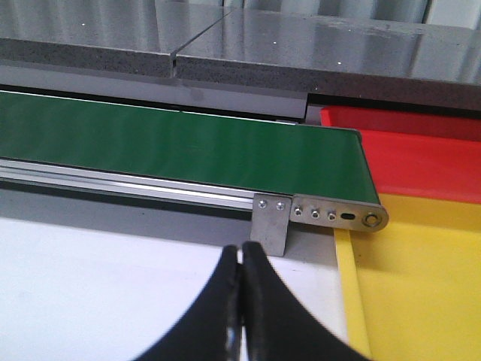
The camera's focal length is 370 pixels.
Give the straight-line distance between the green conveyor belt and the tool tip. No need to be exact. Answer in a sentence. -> It measures 27 cm.
